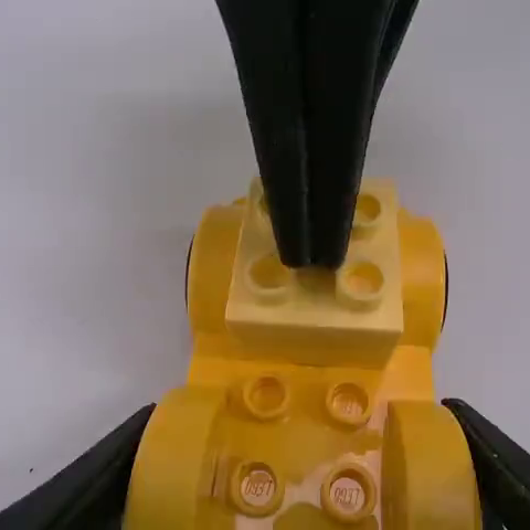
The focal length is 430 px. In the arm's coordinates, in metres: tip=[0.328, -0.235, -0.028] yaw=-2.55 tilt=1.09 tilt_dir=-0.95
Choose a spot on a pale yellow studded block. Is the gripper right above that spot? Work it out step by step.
Pale yellow studded block: pixel (315, 334)
Spot straight below the gripper: (302, 425)
Gap right in the picture: about 0.003 m
Gap up in the picture: about 0.009 m
Picture right, in the arm's axes = (cos(yaw), sin(yaw)) = (cos(-2.55), sin(-2.55)) = (-0.830, -0.558)
Picture up, in the arm's axes = (-sin(yaw), cos(yaw)) = (0.558, -0.830)
Move = gap right * picture right + gap up * picture up = 0.003 * (-0.830, -0.558) + 0.009 * (0.558, -0.830) = (0.003, -0.009) m
Goal = tip + move = (0.328, -0.235) + (0.003, -0.009) = (0.331, -0.244) m
Distance to move = sqrt(0.003^2 + (-0.009)^2) = 0.009 m
Lined up (within 0.02 m)? 0.009 < 0.02, so yes
